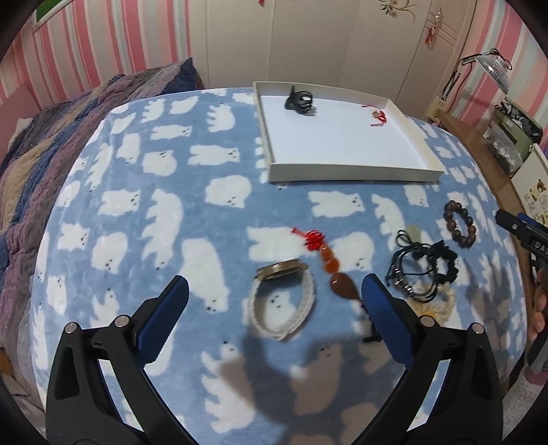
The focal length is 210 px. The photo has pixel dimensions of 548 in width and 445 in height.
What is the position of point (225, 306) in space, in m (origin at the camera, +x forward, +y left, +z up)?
(0.191, 0.048, -0.085)

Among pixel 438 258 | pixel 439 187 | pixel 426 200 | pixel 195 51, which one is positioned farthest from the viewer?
pixel 195 51

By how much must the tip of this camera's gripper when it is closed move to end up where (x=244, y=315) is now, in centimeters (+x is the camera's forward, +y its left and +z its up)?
(5.9, 2.9, -5.8)

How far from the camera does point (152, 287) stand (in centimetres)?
18.8

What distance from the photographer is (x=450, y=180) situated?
1.096ft

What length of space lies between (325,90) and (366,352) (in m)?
0.46

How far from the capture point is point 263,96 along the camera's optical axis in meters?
0.38

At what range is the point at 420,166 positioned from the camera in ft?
1.10

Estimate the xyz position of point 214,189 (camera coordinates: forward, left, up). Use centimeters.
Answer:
(25.7, 7.5, 3.7)

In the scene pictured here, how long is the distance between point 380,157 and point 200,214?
0.31 meters

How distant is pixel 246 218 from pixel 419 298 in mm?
224

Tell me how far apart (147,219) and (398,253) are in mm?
306

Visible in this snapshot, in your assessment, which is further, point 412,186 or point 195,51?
point 195,51

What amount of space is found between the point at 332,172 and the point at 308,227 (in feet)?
0.27

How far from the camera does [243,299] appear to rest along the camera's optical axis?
0.20 m

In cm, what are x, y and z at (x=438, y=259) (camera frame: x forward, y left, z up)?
(24.1, -24.4, -6.0)

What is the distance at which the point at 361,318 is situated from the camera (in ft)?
0.64

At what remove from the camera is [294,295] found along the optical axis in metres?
0.20

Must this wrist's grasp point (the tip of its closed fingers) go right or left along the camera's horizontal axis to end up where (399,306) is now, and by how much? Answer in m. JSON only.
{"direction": "right", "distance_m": 0.056}

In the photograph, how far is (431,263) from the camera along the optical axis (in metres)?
0.23

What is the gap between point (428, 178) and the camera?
30.7cm

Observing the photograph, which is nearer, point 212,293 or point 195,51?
point 212,293

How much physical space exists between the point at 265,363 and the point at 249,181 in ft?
0.70

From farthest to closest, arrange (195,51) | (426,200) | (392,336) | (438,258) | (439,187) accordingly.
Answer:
(195,51), (439,187), (426,200), (438,258), (392,336)

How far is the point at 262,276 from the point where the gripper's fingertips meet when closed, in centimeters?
5.4

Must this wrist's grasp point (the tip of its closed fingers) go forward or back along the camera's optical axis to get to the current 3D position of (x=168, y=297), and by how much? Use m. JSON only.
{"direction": "back", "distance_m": 0.044}

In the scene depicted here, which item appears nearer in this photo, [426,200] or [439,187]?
[426,200]
